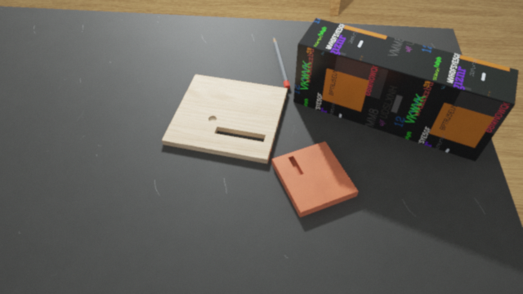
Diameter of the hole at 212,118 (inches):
0.5
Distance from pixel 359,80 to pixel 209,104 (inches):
8.2
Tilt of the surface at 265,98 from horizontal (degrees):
0
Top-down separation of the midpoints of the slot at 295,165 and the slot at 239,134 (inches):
3.5
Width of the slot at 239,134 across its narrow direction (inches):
0.5
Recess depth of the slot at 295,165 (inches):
0.3
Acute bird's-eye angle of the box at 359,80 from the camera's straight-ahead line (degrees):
64
